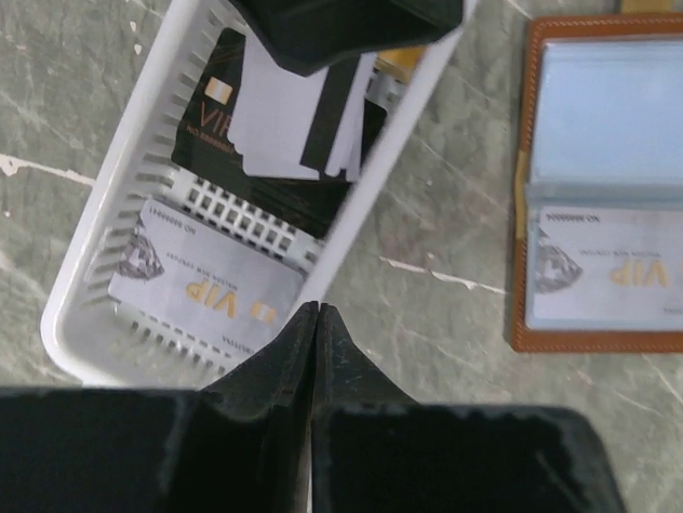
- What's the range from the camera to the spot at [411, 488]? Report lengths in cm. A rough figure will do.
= 3
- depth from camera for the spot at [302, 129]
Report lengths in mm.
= 212
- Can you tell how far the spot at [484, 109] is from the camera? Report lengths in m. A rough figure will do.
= 0.23
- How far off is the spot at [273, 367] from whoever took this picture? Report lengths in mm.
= 91
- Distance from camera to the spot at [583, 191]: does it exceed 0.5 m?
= No
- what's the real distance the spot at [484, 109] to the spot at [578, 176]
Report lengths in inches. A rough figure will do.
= 2
